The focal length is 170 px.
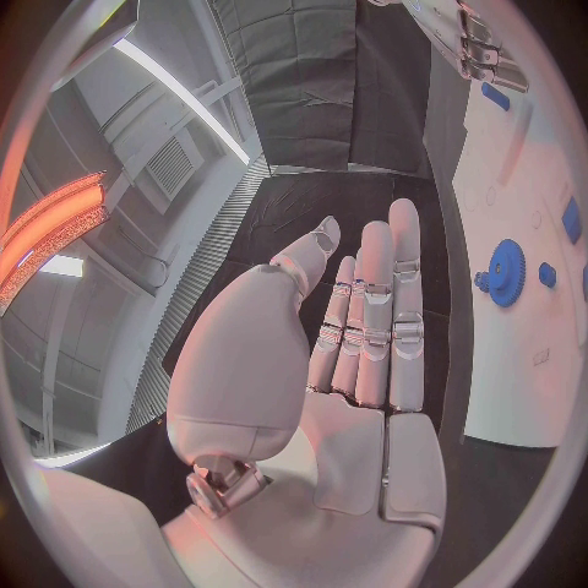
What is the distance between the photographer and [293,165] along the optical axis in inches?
50.73

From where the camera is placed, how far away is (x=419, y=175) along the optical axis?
84.5cm

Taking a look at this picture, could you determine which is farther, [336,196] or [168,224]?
[168,224]

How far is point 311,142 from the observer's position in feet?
3.42

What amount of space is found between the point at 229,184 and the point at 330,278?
1565 millimetres

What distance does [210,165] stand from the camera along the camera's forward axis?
1802 millimetres

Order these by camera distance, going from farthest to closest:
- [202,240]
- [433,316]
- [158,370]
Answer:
1. [202,240]
2. [158,370]
3. [433,316]

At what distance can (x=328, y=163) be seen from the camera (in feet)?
3.70

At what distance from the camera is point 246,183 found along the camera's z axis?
154.7cm

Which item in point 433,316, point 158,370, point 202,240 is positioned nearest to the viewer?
point 433,316

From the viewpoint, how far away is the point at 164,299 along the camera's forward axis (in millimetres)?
1171

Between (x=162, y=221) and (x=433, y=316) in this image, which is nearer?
(x=433, y=316)

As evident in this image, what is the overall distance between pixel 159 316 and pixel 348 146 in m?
1.78

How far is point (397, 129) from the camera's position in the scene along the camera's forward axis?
697 millimetres

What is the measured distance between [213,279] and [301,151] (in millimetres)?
1025

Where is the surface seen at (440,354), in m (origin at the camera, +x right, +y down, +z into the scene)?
(0.585, 0.197, 0.514)

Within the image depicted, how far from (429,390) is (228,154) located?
8.998ft

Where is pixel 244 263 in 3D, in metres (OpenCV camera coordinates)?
(-0.336, -0.156, 1.029)

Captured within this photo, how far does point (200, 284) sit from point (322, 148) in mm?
1202

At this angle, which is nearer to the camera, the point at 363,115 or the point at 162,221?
the point at 363,115

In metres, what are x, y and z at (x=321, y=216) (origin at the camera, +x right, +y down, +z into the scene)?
(0.151, -0.383, 0.972)

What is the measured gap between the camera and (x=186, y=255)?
1.31 meters

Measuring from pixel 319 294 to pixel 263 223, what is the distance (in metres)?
0.65
